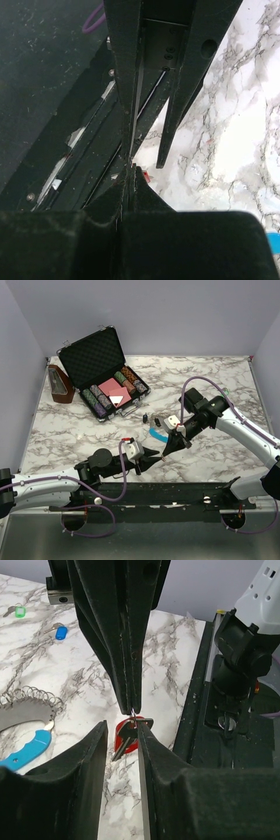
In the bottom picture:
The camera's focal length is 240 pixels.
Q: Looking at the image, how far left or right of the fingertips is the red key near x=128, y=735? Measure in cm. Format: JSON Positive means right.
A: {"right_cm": 0.3}
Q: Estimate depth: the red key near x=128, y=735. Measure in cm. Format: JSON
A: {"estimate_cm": 16.0}
